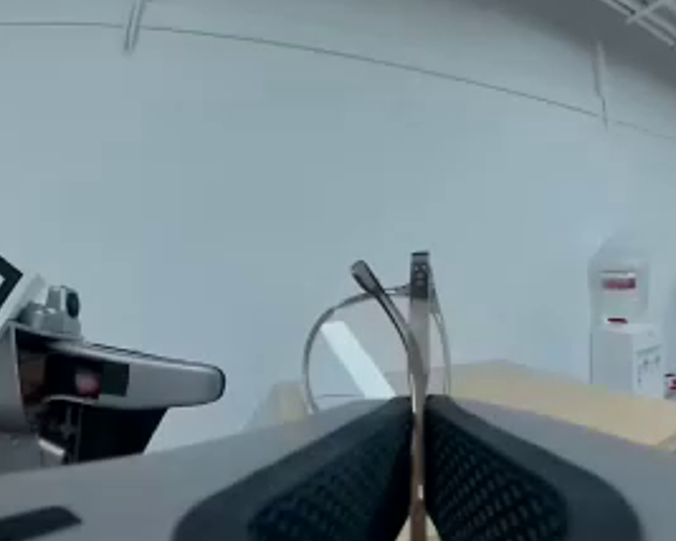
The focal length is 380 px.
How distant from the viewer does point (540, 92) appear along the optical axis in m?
1.801

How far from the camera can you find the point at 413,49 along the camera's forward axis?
165.2 cm

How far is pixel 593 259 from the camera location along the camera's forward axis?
70.92 inches

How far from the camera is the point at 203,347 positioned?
4.709ft

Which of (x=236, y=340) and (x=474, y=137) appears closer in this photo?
(x=236, y=340)

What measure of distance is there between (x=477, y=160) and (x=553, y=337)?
3.260 ft

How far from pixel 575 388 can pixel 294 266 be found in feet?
3.675

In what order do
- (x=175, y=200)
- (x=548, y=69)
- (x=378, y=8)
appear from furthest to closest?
(x=548, y=69), (x=378, y=8), (x=175, y=200)

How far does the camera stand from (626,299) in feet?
5.298

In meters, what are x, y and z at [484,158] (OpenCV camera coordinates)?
(0.709, -0.548, 1.704)

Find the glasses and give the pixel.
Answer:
(365, 334)

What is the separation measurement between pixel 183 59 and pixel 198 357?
3.888 ft

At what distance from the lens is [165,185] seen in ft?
4.681

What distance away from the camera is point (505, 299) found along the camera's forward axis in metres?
1.691

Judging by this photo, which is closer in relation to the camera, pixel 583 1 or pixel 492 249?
pixel 492 249

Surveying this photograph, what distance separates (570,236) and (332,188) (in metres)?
1.308

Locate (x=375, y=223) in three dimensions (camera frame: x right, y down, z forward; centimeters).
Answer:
(15.5, -19.5, 158.4)

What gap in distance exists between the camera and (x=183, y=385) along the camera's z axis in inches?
9.03
